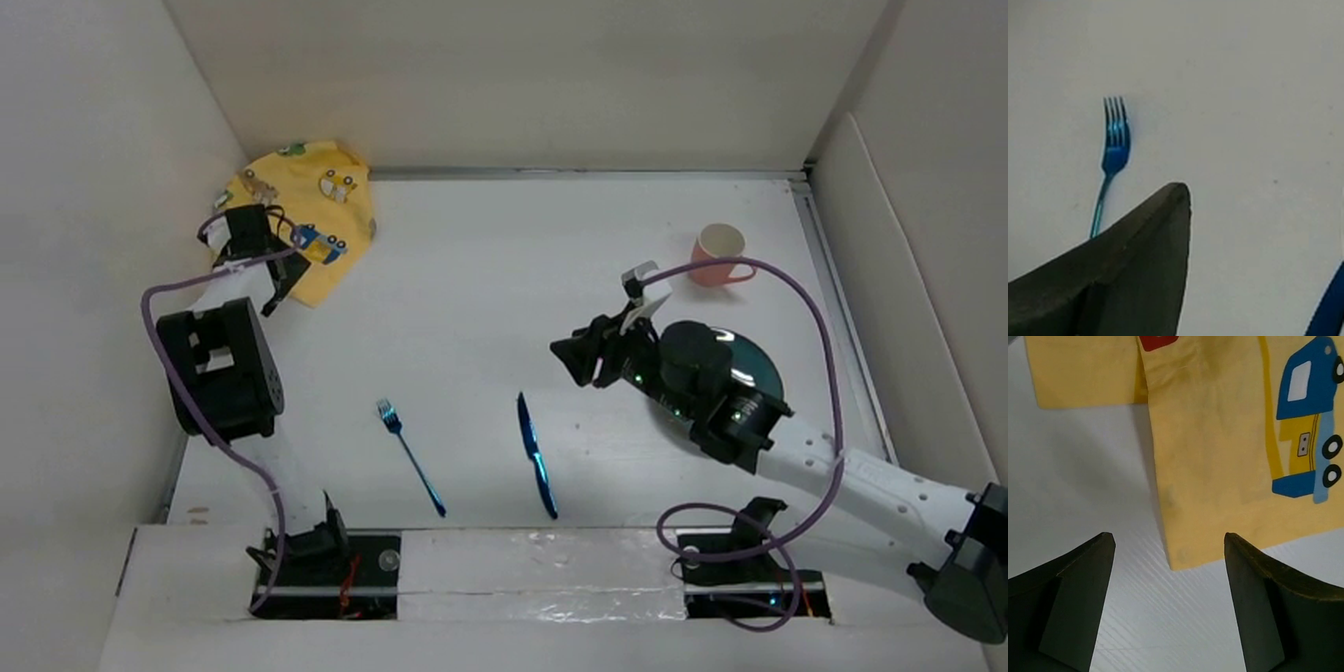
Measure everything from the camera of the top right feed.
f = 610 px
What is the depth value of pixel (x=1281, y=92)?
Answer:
41.8 centimetres
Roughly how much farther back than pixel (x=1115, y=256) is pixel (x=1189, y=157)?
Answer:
33.8 centimetres
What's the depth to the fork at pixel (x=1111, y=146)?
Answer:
47.7 centimetres
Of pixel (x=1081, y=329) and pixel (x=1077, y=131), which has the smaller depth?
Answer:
pixel (x=1081, y=329)
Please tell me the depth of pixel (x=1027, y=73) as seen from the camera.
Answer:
57.0 centimetres
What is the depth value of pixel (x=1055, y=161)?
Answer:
50.8 centimetres
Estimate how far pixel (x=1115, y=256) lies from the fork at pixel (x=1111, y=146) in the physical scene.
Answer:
37.9 centimetres
